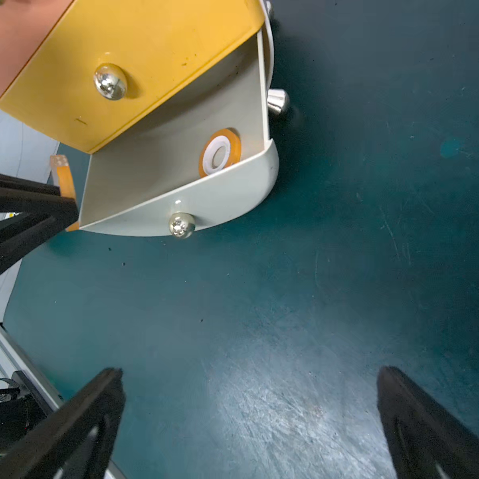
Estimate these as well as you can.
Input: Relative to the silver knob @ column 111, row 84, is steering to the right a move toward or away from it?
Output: away from
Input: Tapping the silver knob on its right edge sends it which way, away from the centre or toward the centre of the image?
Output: away from the centre
